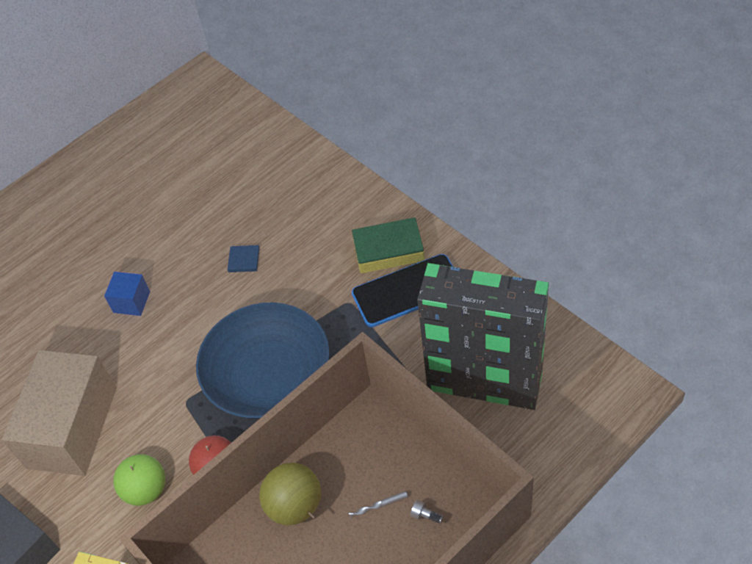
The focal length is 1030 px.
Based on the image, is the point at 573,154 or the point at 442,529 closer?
the point at 442,529

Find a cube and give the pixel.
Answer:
(127, 293)

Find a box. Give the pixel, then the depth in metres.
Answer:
(483, 334), 1.286 metres

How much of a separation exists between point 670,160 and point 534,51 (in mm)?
538

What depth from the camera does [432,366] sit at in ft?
4.55

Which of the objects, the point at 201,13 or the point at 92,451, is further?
the point at 201,13

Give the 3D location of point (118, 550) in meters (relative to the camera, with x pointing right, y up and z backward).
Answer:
(-0.337, -0.352, -1.349)

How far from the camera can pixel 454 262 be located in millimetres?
1568

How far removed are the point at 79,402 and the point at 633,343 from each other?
1.38 m

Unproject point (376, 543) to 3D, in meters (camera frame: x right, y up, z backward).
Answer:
(0.000, -0.334, -1.317)

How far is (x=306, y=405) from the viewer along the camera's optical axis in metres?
1.35

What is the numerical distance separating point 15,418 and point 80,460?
0.338 ft

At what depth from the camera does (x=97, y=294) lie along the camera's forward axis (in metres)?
1.60

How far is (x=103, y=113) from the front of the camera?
181.3 centimetres

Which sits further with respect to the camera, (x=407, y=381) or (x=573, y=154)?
(x=573, y=154)

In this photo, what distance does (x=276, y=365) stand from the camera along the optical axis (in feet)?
4.87

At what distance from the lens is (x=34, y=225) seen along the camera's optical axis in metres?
1.69

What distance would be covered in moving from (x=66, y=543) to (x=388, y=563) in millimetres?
430

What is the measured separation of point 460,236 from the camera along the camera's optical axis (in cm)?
159.6
